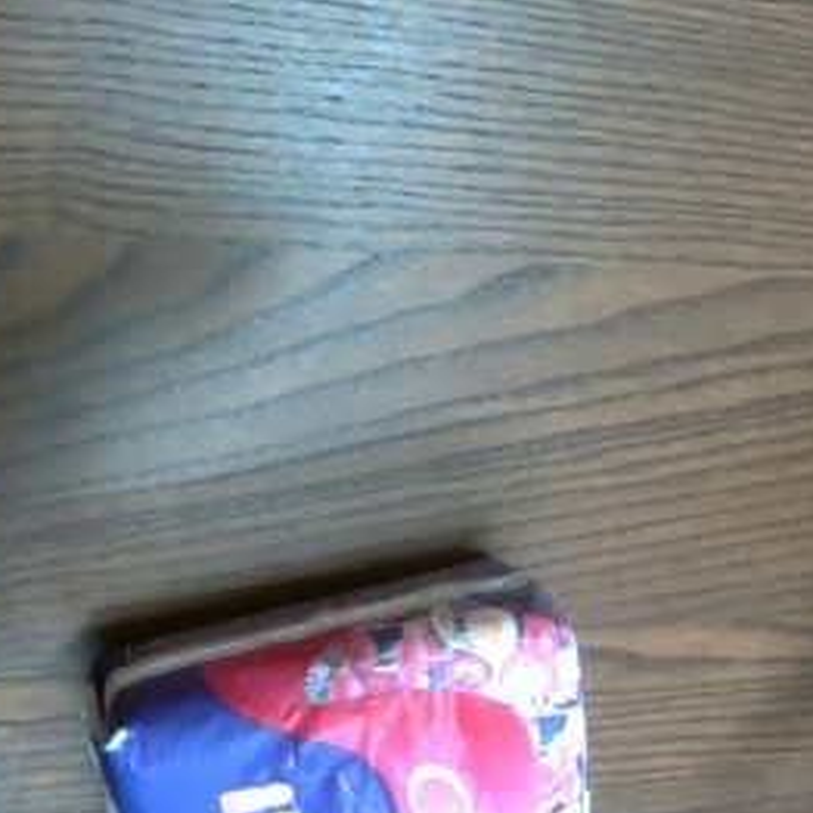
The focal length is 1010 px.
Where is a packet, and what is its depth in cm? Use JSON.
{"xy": [352, 727], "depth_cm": 24.2}
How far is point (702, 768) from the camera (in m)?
0.354
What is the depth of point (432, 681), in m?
0.249
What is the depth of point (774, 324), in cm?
32.2
